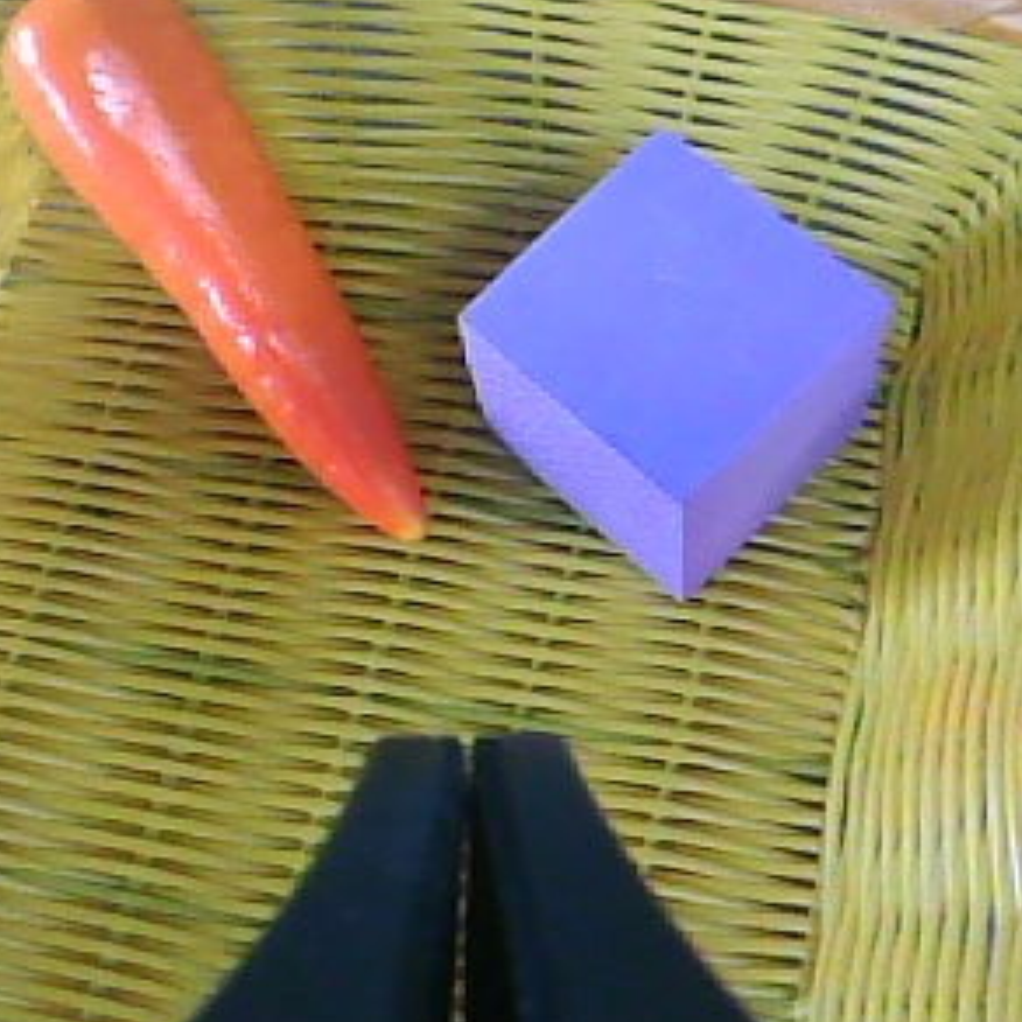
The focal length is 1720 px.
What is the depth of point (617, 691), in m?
0.37
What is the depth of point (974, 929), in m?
0.31
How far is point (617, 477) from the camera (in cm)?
33.2
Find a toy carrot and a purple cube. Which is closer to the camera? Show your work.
Toy carrot: pixel (204, 222), depth ≈ 36.6 cm
Purple cube: pixel (684, 355), depth ≈ 32.8 cm
Compare the depths: 32.8 < 36.6
Closer: purple cube
